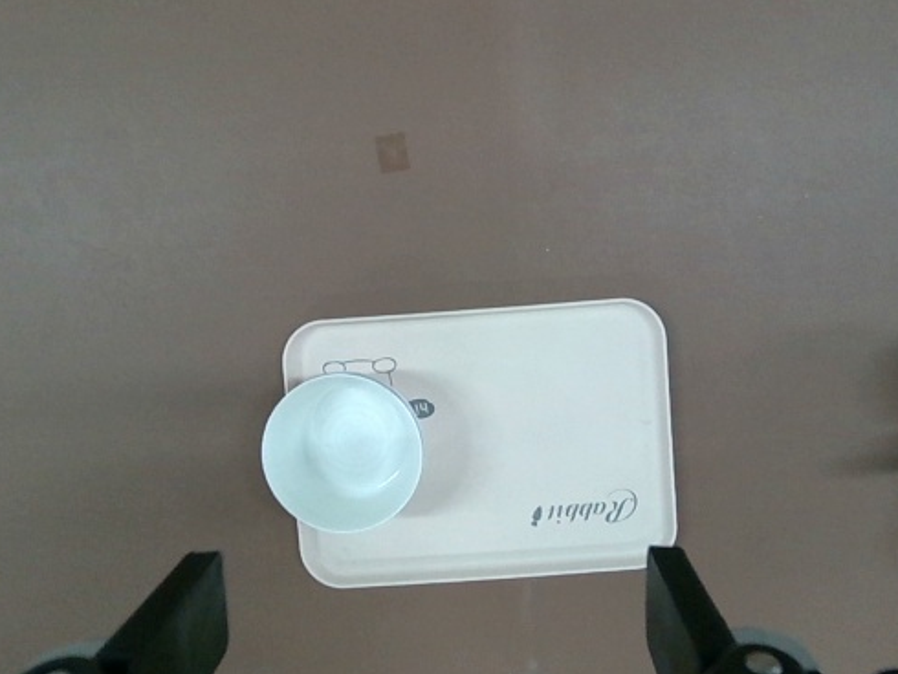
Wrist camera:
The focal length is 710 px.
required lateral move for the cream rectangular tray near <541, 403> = Right.
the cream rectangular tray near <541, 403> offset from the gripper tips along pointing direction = 406 mm.
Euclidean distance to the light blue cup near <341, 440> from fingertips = 416 mm.
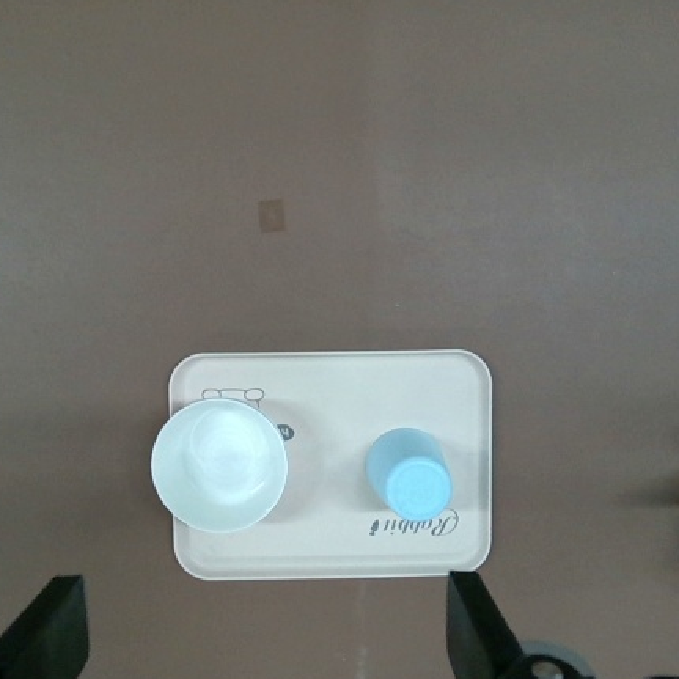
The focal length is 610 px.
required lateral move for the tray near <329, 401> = Right.
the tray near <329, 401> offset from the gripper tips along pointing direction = 423 mm.
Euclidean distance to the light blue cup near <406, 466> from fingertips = 355 mm.
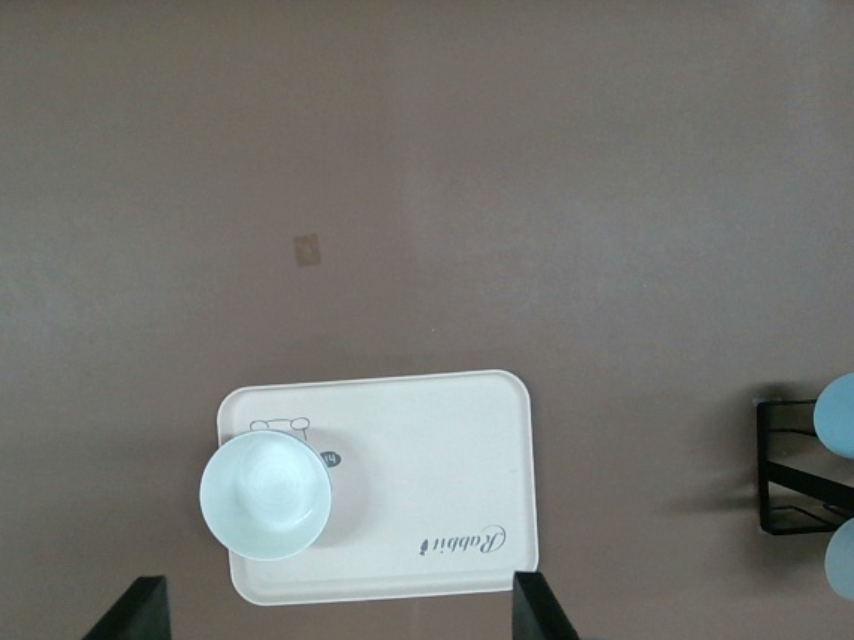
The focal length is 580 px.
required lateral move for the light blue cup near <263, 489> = Left.
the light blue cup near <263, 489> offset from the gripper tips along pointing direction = 393 mm.
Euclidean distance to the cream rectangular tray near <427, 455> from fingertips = 415 mm.
